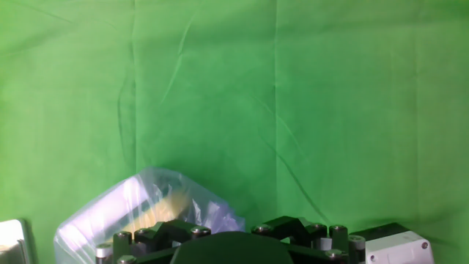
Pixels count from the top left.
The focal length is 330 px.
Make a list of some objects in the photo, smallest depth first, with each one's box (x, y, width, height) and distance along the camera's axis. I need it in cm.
1. clear plastic bag: [53, 168, 192, 96]; 35.0 cm
2. white plastic object: [366, 231, 69, 33]; 36.5 cm

